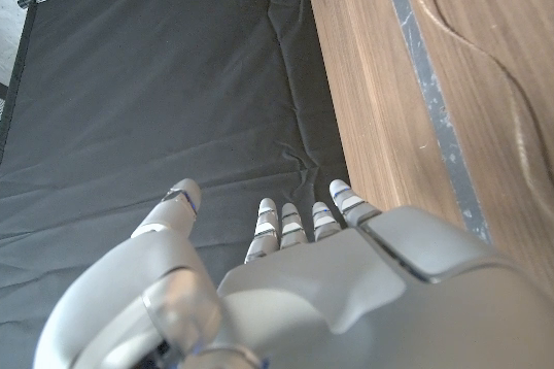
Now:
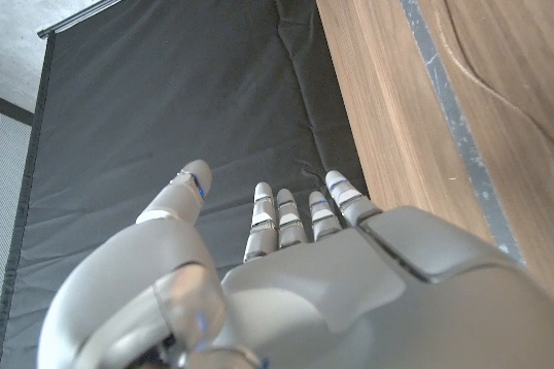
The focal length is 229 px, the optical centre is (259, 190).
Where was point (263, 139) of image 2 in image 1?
[245, 120]
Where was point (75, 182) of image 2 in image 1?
[48, 157]
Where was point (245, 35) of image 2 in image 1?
[234, 14]
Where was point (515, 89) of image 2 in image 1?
[483, 32]
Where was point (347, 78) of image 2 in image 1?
[332, 60]
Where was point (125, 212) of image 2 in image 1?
[99, 189]
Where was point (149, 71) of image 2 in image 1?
[133, 46]
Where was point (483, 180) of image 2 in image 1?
[450, 142]
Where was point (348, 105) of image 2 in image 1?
[333, 88]
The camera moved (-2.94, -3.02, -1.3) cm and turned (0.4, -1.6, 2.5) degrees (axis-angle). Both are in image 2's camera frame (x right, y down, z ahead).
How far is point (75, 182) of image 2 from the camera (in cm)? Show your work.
In image 1: (48, 157)
Lens distortion: small
Without the rotation = (48, 157) rotated by (-0.4, 1.6, -2.5) degrees = (59, 168)
Parallax in x = 59 − 75 = -16 px
Pixels from centre = 59 − 259 = -200 px
Depth = (focal length × move right − pixels from centre × move ahead) ÷ parallax = (229 × (-2.94) − (-200) × (-1.3)) ÷ (-16) = (-673.26 − 260) ÷ (-16) = -933.26 ÷ (-16) = 58.3 cm
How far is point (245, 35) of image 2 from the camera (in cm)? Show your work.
In image 1: (234, 14)
Lens distortion: small, but non-square pixels can throw off triangulation
Depth by eye ≈ 59.5 cm
